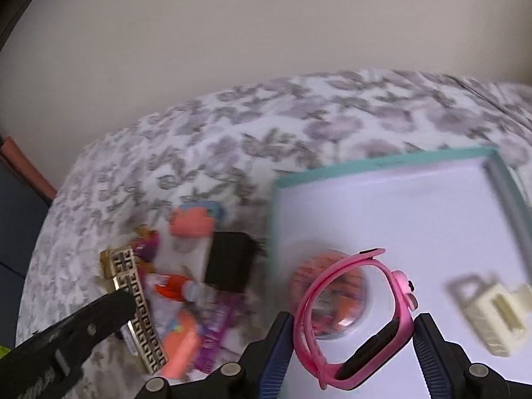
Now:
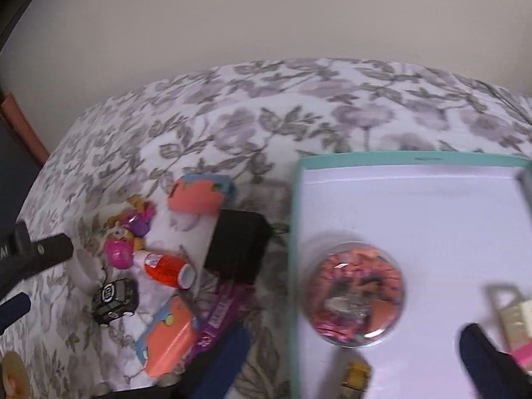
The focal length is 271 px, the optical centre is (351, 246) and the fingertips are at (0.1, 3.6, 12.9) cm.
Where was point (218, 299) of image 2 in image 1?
[216, 307]
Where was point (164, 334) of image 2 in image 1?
[175, 342]
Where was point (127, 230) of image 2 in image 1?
[137, 257]
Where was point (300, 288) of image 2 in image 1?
[280, 292]
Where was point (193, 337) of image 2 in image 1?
[198, 341]
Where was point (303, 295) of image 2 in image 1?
[283, 298]
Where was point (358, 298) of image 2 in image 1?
[327, 296]
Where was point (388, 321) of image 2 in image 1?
[353, 314]
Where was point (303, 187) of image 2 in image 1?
[279, 205]
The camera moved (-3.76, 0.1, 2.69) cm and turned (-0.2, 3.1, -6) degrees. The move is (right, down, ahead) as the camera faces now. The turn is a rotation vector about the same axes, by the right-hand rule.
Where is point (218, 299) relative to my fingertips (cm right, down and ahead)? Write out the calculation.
Match in image 1: (216, 307)
Lens distortion: too large to triangulate
Depth by eye ≈ 18.8 cm
Right of the camera ≈ -10.3 cm
Down from the camera ≈ 4.0 cm
From the fingertips = (right, down, depth) - fingertips = (-10.3, 4.0, 18.8) - (0.1, 3.6, 12.9) = (-10.4, 0.4, 5.9) cm
Is that point where the fingertips would close? no
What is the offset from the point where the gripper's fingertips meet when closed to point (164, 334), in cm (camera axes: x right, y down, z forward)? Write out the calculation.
Match in image 1: (175, 342)
Lens distortion: too large to triangulate
Depth by eye ≈ 16.5 cm
Right of the camera ≈ -14.5 cm
Down from the camera ≈ 6.8 cm
From the fingertips = (right, down, depth) - fingertips = (-14.5, 6.8, 16.5) - (0.1, 3.6, 12.9) = (-14.6, 3.2, 3.6) cm
Is that point where the fingertips would close? no
